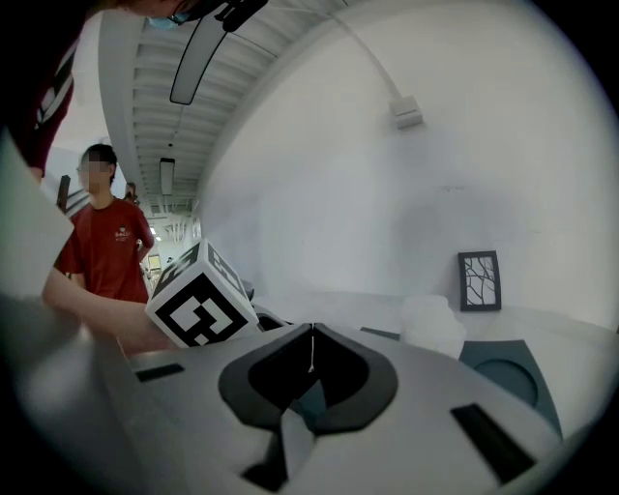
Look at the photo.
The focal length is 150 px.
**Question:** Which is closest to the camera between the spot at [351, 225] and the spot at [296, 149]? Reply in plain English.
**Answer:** Closer: the spot at [351, 225]

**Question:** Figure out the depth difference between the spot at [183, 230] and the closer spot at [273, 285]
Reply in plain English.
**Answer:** Around 255 centimetres, I think.

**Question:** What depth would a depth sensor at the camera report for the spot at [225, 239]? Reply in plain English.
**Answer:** About 138 centimetres.

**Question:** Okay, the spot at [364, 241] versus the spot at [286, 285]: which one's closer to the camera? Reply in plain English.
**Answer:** The nearer one is the spot at [364, 241].

